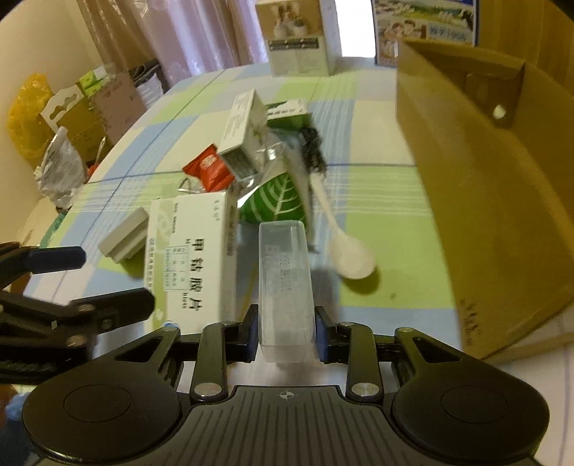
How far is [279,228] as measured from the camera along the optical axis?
0.474 feet

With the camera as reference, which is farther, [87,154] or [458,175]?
[87,154]

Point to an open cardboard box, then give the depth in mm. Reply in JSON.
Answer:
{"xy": [477, 186], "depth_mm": 129}

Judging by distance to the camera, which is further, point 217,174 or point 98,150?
point 98,150

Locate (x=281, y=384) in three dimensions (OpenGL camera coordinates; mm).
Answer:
(-3, -95, -172)

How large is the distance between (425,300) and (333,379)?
92mm

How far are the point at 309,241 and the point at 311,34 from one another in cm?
42.1

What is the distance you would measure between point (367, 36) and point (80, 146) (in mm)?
1311

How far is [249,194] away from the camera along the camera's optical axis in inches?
8.93

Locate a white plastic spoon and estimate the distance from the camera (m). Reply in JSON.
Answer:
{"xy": [346, 251], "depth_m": 0.214}

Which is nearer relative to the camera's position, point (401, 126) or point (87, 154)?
point (401, 126)

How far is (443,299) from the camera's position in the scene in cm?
18.4

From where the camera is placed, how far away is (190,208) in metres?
0.189

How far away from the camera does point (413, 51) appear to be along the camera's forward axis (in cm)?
18.1

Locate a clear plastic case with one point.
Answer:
(285, 283)

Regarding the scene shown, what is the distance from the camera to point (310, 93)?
41.5cm

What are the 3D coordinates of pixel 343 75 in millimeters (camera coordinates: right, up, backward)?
(116, 349, -450)

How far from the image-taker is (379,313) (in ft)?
0.622

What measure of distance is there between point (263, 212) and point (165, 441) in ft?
0.656

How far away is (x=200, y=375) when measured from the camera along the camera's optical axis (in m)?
0.064
